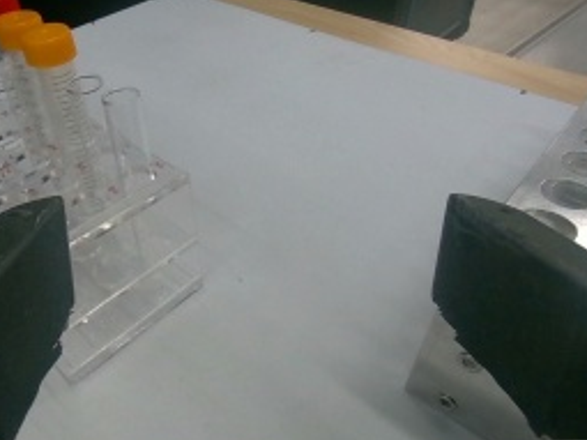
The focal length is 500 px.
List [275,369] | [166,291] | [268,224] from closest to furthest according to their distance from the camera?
[275,369] < [166,291] < [268,224]

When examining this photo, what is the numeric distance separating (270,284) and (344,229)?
0.195 feet

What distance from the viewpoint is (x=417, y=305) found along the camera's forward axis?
0.829ft

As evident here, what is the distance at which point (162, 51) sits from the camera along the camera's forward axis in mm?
460

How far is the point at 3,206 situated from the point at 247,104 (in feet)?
0.760

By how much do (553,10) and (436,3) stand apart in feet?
3.457

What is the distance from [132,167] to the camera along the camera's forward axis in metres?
0.204

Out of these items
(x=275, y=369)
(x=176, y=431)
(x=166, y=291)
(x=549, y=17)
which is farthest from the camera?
(x=549, y=17)

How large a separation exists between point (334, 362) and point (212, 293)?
0.226ft

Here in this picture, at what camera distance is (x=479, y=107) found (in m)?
0.397

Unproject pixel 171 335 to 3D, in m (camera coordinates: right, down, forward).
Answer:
(-0.058, 0.055, 0.231)

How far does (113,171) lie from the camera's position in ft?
0.676

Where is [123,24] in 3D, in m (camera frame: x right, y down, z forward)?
(-0.179, -0.207, 0.510)

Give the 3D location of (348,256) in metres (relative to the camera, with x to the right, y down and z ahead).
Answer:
(0.028, 0.020, 0.275)

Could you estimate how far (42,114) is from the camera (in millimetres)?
220

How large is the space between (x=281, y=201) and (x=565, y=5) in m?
2.731

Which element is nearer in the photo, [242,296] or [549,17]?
[242,296]

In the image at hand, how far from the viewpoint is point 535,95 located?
412mm

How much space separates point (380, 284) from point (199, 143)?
0.165 m

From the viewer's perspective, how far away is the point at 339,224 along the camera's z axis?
11.56 inches

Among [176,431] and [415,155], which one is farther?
[415,155]

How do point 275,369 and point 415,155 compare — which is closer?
point 275,369

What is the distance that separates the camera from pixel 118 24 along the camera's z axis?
510 mm
